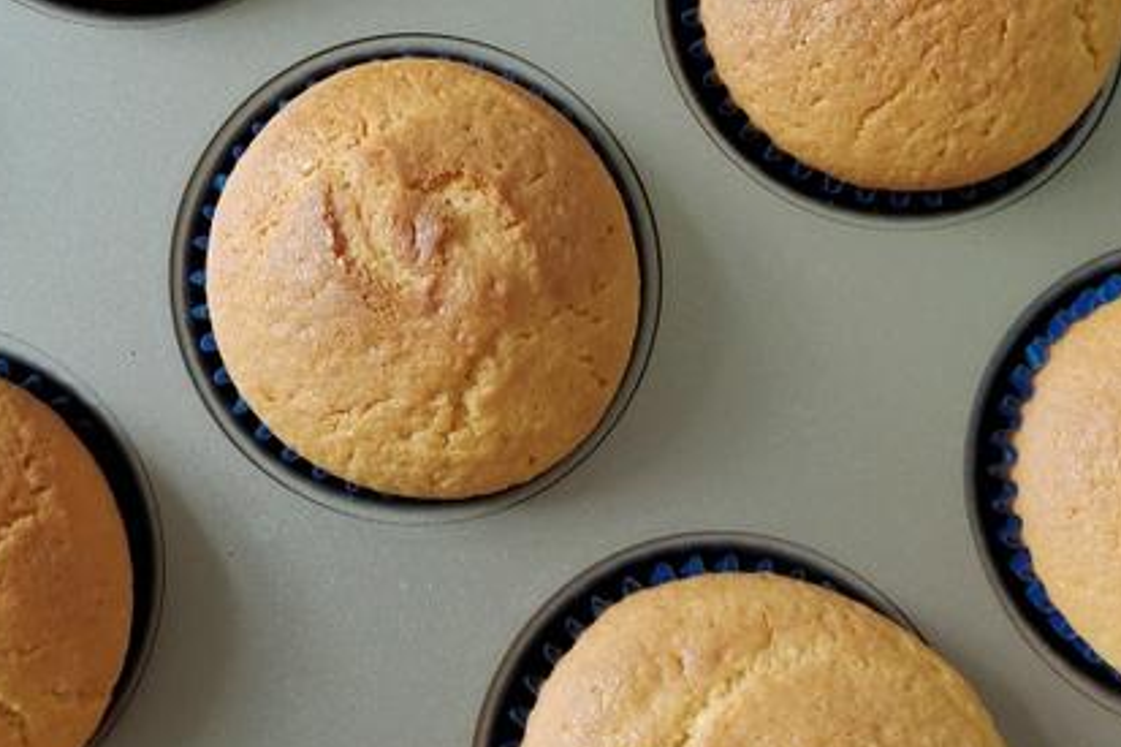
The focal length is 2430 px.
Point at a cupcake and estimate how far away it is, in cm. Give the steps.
Pixel: (758, 726)
Edges: (530, 715), (1002, 742)
Size in the image = √((1002 - 530)² + (742 - 715)²) = 473 px
Real size ≈ 6.4 cm
Depth = focal length × real size / size in the image = 2430 × 6.4 / 473 = 32.9 cm
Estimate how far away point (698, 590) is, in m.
0.338
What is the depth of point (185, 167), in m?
0.351
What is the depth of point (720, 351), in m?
0.351
